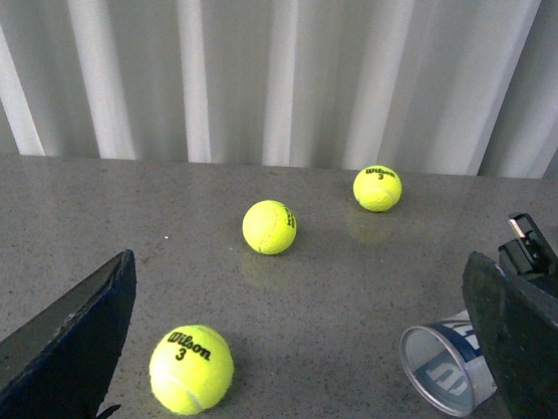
Input: How far does the TCP still need to travel forward to reach the level of the fuzzy yellow ball at column 192, row 361?
Output: ~4.7 inches
Input: In this wrist-cam shot, is the fuzzy yellow ball at column 192, row 361 on the left or the right side of the fingers?
Output: left
Input: Check the wrist cam and decide if the hand goes up or down to aim at the fuzzy yellow ball at column 192, row 361.
Output: down
